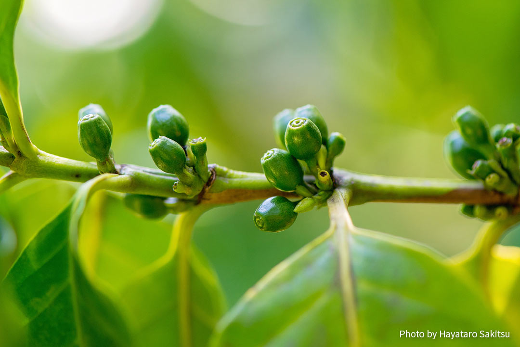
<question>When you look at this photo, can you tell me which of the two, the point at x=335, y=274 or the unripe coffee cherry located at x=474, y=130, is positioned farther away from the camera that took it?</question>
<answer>unripe coffee cherry located at x=474, y=130</answer>
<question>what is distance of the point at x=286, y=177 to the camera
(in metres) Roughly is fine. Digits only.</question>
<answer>0.11</answer>
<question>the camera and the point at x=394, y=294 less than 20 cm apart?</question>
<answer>Yes.</answer>
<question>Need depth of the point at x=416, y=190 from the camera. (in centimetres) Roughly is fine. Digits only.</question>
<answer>11</answer>
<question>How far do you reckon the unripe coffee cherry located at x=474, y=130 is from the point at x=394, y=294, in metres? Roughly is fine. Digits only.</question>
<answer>0.04</answer>
